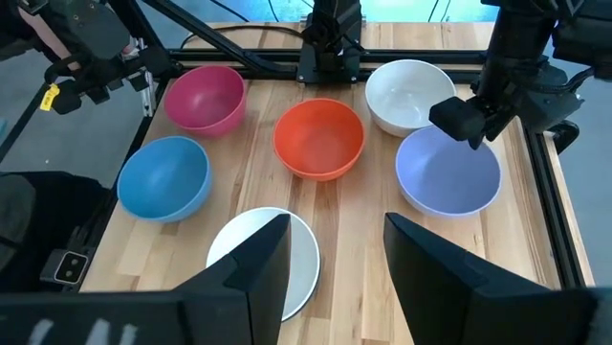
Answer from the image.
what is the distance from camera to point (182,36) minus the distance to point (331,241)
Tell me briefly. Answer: The extra depth of point (182,36) over point (331,241) is 267 mm.
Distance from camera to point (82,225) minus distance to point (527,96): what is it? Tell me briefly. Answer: Relative to the camera, point (82,225) is deeper than point (527,96) by 176 mm.
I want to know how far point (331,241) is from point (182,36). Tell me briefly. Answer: Measured in 3D, the distance from point (331,241) to point (182,36) is 628 mm.
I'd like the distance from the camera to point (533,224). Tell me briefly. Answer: The estimated depth of point (533,224) from the camera is 482 mm.
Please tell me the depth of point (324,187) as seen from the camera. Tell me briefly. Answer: Point (324,187) is at a depth of 544 mm.
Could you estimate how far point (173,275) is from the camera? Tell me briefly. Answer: The distance between the lens and point (173,275) is 494 mm.
